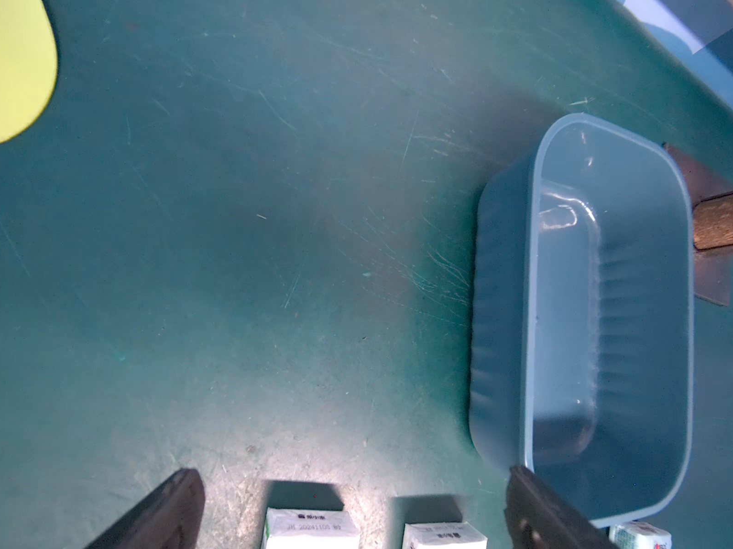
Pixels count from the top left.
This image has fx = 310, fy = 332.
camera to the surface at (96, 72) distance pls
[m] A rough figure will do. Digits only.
0.16
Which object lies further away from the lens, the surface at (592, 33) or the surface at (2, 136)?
surface at (592, 33)
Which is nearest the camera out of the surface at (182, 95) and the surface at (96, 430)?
surface at (96, 430)
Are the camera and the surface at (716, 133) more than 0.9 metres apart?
no
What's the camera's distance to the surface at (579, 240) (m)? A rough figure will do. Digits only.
0.29
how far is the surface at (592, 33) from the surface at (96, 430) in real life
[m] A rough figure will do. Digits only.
0.49
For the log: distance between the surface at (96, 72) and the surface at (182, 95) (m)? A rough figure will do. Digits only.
0.04
